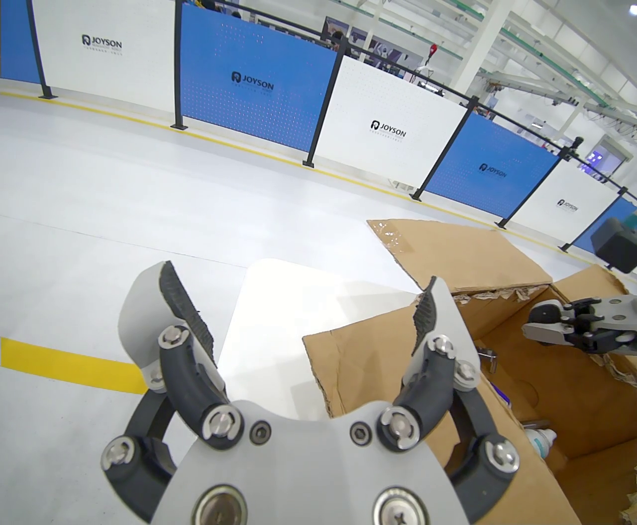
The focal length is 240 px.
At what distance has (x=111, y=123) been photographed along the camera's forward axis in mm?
2124

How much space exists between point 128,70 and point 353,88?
2.219 meters

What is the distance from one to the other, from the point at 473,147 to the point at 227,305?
10.311ft

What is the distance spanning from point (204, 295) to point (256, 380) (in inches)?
35.89

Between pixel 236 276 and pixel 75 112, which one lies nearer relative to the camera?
pixel 236 276

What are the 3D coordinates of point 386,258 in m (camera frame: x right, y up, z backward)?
(0.618, 0.077, -1.891)

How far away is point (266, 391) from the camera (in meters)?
0.306

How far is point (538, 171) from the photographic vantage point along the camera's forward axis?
2.777 metres

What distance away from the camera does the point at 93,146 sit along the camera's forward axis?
174.5 cm

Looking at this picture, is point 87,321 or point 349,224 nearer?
point 87,321

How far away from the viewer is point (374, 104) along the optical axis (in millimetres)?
2380

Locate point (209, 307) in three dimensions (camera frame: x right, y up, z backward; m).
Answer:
(-0.455, -0.178, -1.080)

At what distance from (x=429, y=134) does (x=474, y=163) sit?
2.306ft

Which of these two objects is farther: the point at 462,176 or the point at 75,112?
the point at 462,176

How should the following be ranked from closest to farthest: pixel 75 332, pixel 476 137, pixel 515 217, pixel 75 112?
pixel 75 332 < pixel 75 112 < pixel 476 137 < pixel 515 217

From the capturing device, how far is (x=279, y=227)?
5.675 ft

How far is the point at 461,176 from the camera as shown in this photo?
2.874m

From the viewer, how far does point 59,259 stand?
1.017m

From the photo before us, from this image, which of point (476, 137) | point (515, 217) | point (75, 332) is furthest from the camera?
point (515, 217)

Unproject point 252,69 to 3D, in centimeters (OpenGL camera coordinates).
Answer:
(-54.2, 189.2, -217.4)

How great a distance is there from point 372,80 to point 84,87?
2.945m

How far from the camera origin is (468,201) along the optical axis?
3.085 metres

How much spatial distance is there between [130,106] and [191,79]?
785mm
